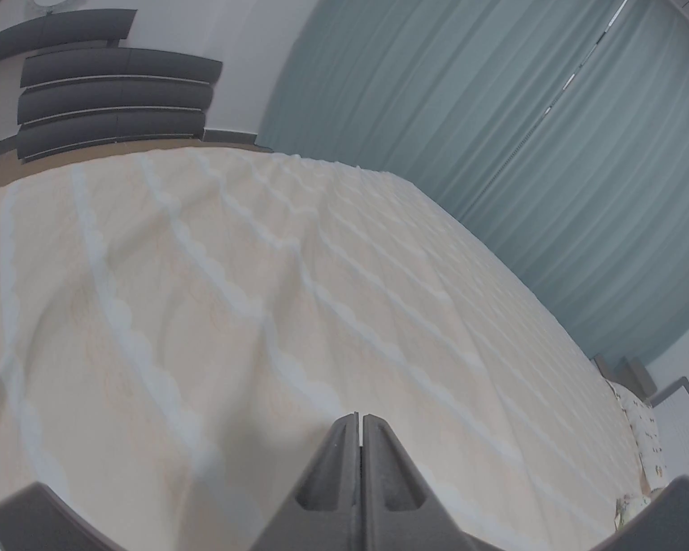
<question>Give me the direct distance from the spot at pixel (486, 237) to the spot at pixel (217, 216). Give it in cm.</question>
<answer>I get 134.7 centimeters.</answer>
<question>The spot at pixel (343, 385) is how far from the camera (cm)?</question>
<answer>I'd say 14.5 centimeters.</answer>
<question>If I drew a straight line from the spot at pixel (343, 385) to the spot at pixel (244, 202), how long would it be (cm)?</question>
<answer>roughly 22.0 centimeters</answer>
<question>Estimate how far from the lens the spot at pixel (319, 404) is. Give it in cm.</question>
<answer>Approximately 12.7 centimeters.</answer>
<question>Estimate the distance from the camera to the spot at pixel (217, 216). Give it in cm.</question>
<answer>21.2 centimeters.</answer>
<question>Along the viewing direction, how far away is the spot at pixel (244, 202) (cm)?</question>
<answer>About 25.1 centimeters.</answer>
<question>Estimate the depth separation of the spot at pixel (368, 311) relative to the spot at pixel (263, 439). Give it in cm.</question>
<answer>Estimated 11.6 centimeters.</answer>
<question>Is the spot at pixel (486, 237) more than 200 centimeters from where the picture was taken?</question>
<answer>No.</answer>
